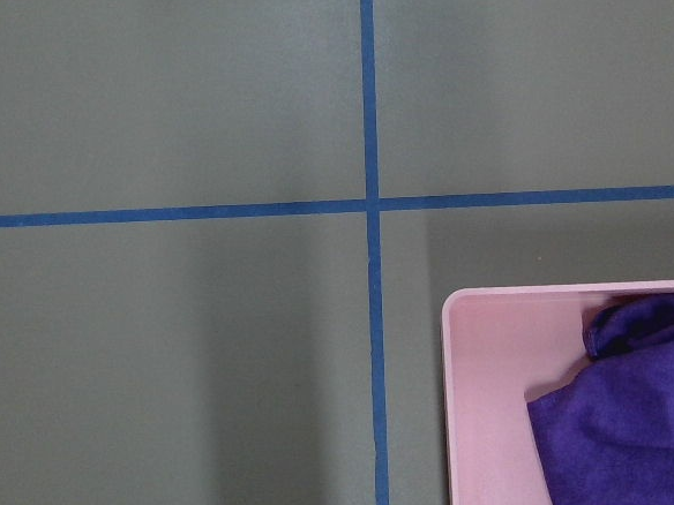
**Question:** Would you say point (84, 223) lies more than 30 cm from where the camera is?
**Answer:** Yes.

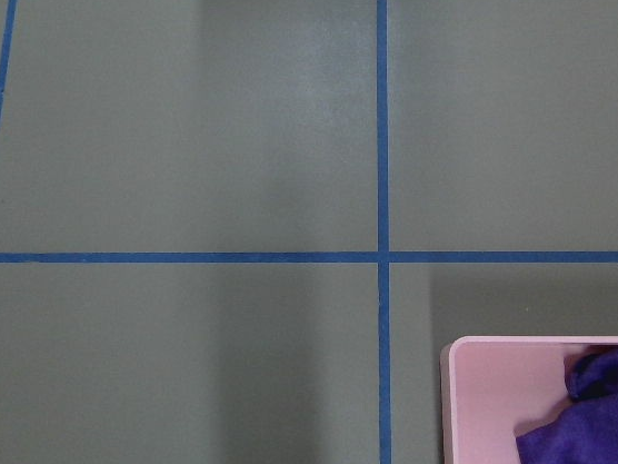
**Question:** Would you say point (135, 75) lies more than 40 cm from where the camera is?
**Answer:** Yes.

